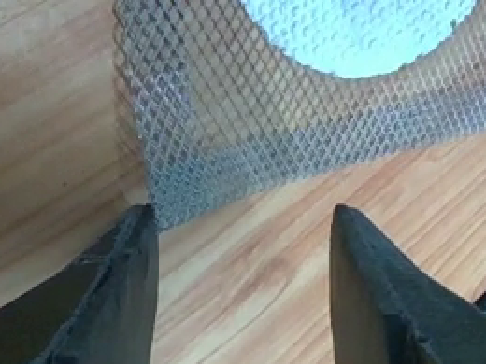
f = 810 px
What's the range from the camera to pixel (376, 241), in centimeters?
12.4
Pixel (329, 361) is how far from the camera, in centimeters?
19.9
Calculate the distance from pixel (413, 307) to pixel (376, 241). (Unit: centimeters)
2.6
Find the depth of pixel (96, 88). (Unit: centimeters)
13.9
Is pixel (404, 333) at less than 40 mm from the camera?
no
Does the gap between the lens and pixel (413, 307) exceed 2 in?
yes
